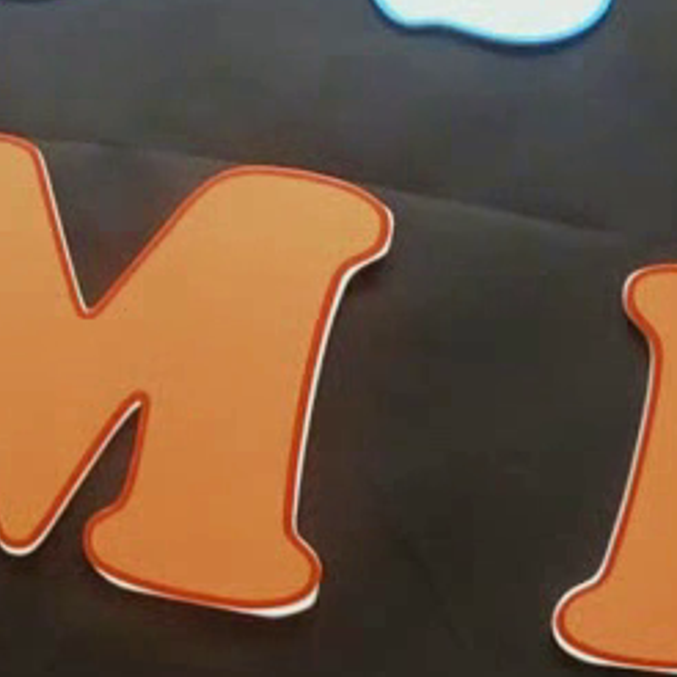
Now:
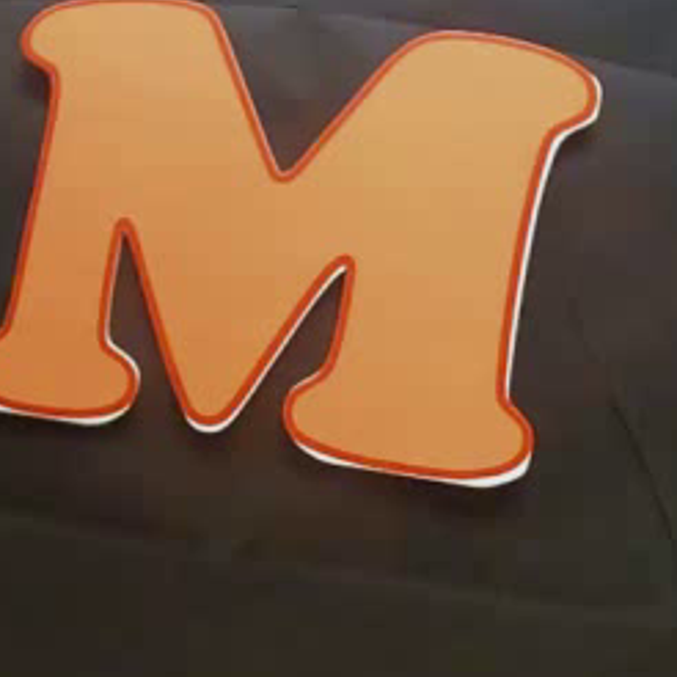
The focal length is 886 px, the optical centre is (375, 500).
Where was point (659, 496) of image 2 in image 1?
[455, 627]
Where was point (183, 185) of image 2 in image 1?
[0, 319]
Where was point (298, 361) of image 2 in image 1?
[97, 491]
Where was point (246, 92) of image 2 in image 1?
[60, 228]
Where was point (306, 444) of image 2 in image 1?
[105, 570]
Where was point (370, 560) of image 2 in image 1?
out of view
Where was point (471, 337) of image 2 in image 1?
[259, 471]
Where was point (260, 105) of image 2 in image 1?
[72, 242]
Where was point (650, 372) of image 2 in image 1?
[439, 503]
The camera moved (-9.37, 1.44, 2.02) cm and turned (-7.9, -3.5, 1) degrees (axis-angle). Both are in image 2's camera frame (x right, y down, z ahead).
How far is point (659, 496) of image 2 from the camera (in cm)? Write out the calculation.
Same point in image 1: (455, 627)
Lens distortion: too large to triangulate
Depth by eye ≈ 52.8 cm
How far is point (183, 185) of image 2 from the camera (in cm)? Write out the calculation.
Same point in image 1: (0, 319)
Lens distortion: too large to triangulate
Depth by eye ≈ 48.3 cm
